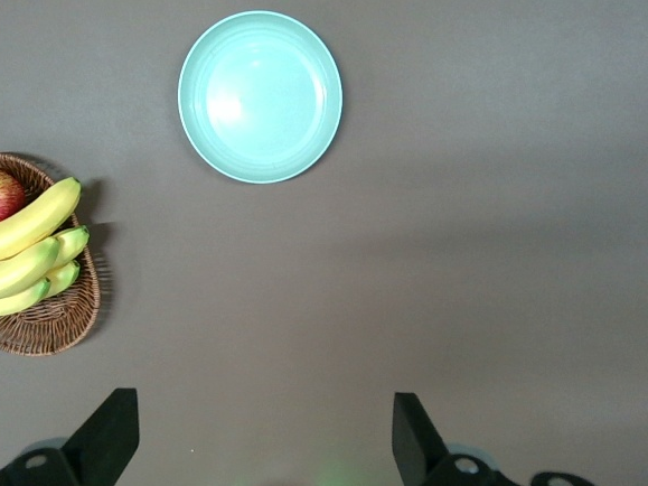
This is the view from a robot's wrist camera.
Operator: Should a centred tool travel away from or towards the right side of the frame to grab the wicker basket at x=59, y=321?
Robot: Away from.
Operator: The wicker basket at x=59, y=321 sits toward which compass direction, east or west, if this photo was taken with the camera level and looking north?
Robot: West.
